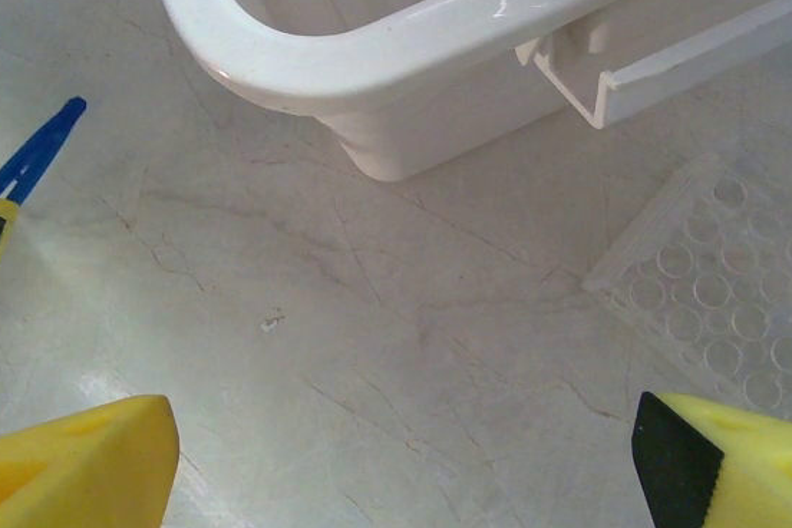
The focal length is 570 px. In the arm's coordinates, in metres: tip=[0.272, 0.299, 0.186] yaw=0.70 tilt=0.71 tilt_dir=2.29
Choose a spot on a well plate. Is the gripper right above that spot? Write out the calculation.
Well plate: pixel (733, 297)
Spot straight below the gripper: (408, 382)
Error right in the picture ≈ 0.136 m
Error up in the picture ≈ 0.034 m
Picture right, in the arm's axes = (cos(yaw), sin(yaw)) = (cos(0.70), sin(0.70)) = (0.765, 0.644)
Picture up, in the arm's axes = (-sin(yaw), cos(yaw)) = (-0.644, 0.765)
Move = error right × picture right + error up × picture up = 0.136 × (0.765, 0.644) + 0.034 × (-0.644, 0.765) = (0.082, 0.114) m
Target = tip + move = (0.272, 0.299) + (0.082, 0.114) = (0.354, 0.413) m
Distance to move = √(0.082² + 0.114²) = 0.140 m
Lined up (within 0.02 m)? 0.140 ≥ 0.02, so no
